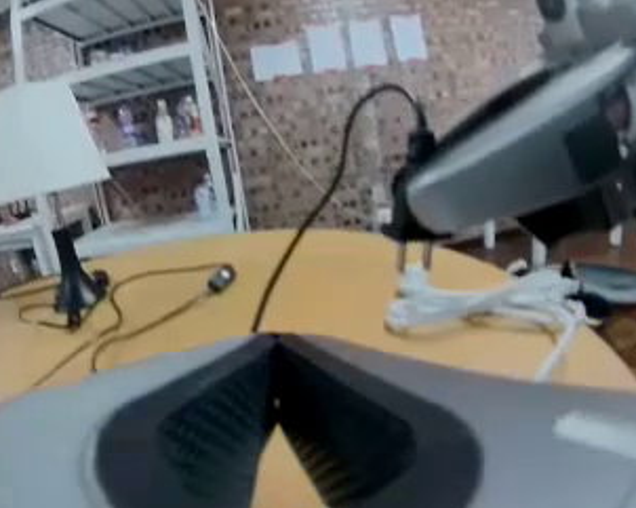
Operator: Guess how far the spot at pixel 335,306 is from the lens. I need it in centimeters. Leave out the unit.
Robot: 39.8
Operator: What is the Euclidean distance between the spot at pixel 335,306 and the spot at pixel 129,148, in centimeters? Leave out the unit.
Robot: 127.6
Operator: Work out how far the spot at pixel 144,222 is from the spot at pixel 363,24. I need it in centimeters. Leave out the unit.
Robot: 173.1
